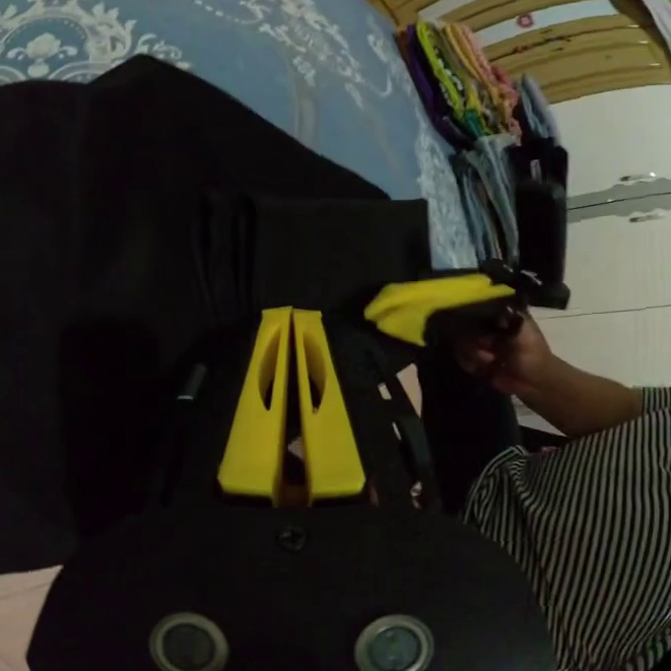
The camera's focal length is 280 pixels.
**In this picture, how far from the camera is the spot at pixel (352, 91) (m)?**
Roughly 0.390m.

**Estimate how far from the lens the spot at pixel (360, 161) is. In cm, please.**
Roughly 38.0cm.

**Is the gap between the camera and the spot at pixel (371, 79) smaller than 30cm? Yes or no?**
No.

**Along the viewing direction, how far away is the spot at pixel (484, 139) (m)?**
Roughly 0.635m.

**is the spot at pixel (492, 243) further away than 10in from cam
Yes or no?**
Yes.

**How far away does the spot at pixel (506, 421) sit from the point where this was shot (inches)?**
Roughly 18.5in.

